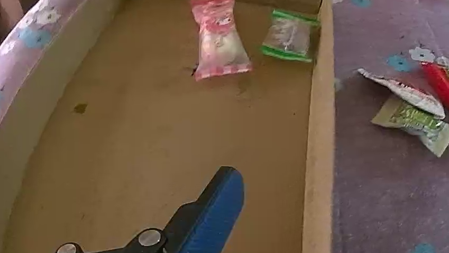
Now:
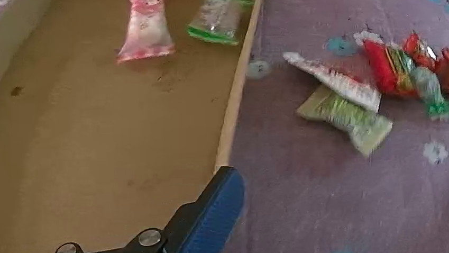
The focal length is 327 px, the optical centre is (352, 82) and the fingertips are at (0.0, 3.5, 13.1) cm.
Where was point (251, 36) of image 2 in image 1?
[329, 54]
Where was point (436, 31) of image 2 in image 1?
out of view
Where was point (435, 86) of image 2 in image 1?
out of view
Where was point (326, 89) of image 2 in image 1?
[397, 100]
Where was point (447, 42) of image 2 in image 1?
out of view
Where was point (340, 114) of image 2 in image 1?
[414, 122]
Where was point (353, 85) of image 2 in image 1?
[421, 96]
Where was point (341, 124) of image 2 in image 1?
[415, 131]
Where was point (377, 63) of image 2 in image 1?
[435, 76]
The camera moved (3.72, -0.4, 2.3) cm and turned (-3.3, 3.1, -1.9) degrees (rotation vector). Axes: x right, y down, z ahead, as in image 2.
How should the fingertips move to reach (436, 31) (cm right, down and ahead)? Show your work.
Same point in image 1: out of view, so can't triangulate
Depth ≈ 32.9 cm
Right of the camera ≈ 8.7 cm
Down from the camera ≈ -5.3 cm
From the fingertips = (right, down, depth) - fingertips = (8.7, -5.3, 32.9) - (0.0, 3.5, 13.1) = (8.7, -8.8, 19.8) cm
Between the fingers? no
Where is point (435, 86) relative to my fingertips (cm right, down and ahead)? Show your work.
Same point in image 1: out of view, so can't triangulate
Depth ≈ 25.3 cm
Right of the camera ≈ 6.6 cm
Down from the camera ≈ 0.3 cm
From the fingertips = (right, down, depth) - fingertips = (6.6, 0.3, 25.3) - (0.0, 3.5, 13.1) = (6.6, -3.2, 12.2) cm
Between the fingers? no
